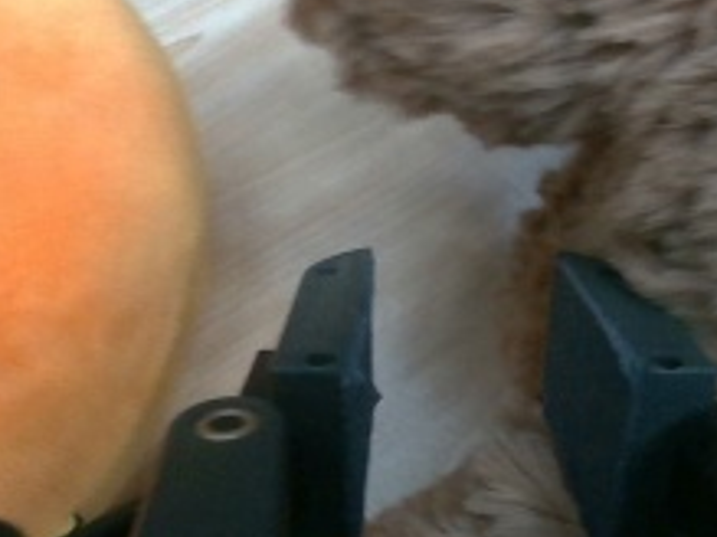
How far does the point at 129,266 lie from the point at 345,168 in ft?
0.309

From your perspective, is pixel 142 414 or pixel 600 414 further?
pixel 142 414

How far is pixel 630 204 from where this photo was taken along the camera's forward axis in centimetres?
9.2

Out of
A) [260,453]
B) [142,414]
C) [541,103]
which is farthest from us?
[142,414]

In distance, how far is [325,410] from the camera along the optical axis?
7.8 centimetres

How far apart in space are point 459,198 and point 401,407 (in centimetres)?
5.9

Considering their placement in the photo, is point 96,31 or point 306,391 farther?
point 96,31

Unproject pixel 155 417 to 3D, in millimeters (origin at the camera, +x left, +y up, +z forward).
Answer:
(32, -24, 113)

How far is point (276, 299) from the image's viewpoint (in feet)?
0.594

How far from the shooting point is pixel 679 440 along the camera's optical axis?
0.074 metres

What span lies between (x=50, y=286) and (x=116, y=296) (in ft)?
0.034

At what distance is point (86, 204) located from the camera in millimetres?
109

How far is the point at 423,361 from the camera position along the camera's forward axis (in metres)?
0.167

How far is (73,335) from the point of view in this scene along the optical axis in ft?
0.356

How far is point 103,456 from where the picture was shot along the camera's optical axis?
0.116 meters

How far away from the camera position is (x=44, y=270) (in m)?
0.105

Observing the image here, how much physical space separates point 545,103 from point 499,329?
0.260ft

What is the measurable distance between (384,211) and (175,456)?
0.129 m

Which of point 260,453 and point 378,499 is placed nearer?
point 260,453

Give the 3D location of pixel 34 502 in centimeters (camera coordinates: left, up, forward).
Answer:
(4.8, -3.5, 10.7)

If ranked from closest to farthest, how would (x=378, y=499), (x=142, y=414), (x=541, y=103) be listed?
(x=541, y=103) → (x=142, y=414) → (x=378, y=499)

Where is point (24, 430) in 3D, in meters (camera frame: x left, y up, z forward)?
(0.048, -0.024, 0.105)

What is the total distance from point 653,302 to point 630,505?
1.02 inches
